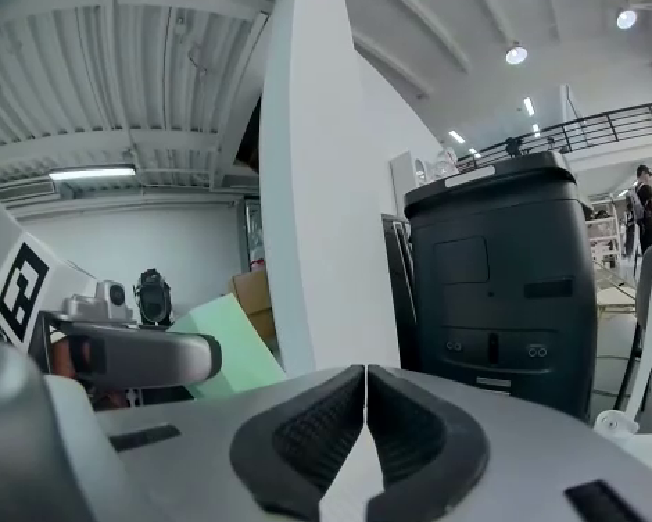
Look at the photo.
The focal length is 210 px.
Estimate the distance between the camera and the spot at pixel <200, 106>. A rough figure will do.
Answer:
178 cm
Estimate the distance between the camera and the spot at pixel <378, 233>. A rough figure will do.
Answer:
50 cm
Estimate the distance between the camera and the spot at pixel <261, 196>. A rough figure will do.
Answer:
56 cm
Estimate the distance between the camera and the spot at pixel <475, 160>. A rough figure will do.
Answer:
447 cm
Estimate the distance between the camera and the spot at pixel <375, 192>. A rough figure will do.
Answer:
51 cm
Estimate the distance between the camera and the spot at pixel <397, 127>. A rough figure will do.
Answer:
215 cm
